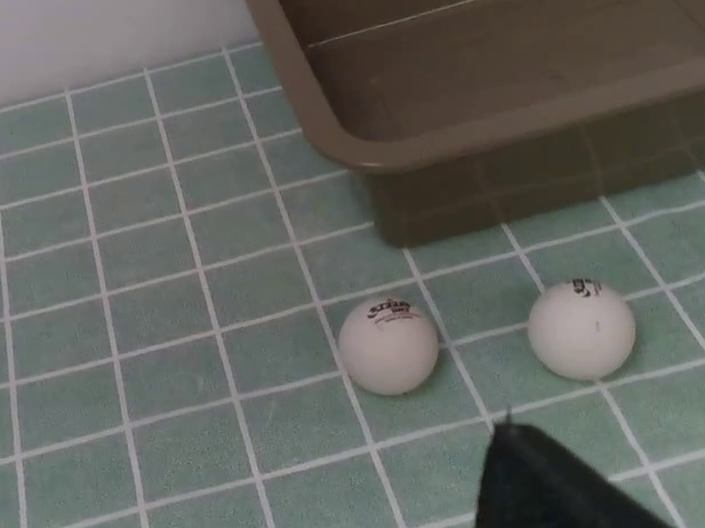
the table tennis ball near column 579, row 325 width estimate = 40 millimetres
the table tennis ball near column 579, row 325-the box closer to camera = The table tennis ball
